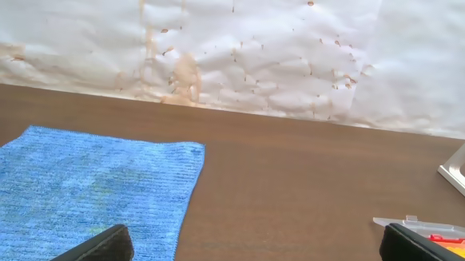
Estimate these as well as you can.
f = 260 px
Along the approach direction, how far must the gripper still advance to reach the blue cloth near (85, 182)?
I'd say 19.6 centimetres.
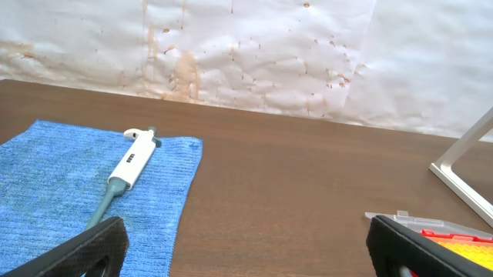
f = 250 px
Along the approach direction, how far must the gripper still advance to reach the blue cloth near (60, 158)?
I'd say 22.5 centimetres.
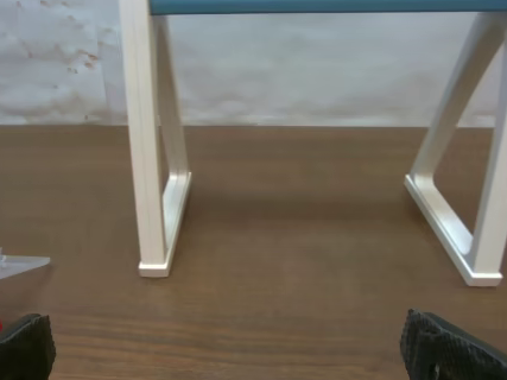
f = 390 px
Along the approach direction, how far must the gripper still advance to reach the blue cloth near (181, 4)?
I'd say 23.3 centimetres.
